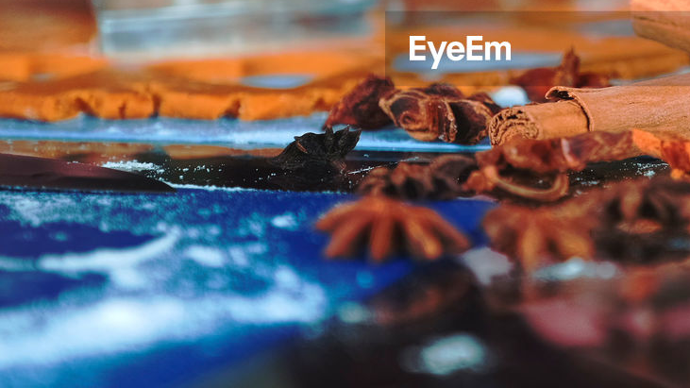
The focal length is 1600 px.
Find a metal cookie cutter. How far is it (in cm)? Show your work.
Pixel: (227, 10)
Opposite edges: (96, 16), (377, 4)
Apparent size = sqrt((377 - 96)^2 + (16 - 4)^2) = 281 px
Actual size: about 5.9 cm
Depth = focal length * actual size / apparent size = 1600 * 5.9 / 281 = 33.6 cm
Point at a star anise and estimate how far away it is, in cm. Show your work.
Pixel: (546, 160)
Opposite edges: (466, 181), (631, 143)
Apparent size = sqrt((631 - 466)^2 + (181 - 143)^2) = 169 px
Actual size: about 2.6 cm
Depth = focal length * actual size / apparent size = 1600 * 2.6 / 169 = 24.6 cm
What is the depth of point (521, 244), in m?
0.223
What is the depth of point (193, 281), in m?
0.220
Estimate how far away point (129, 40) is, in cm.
32.2
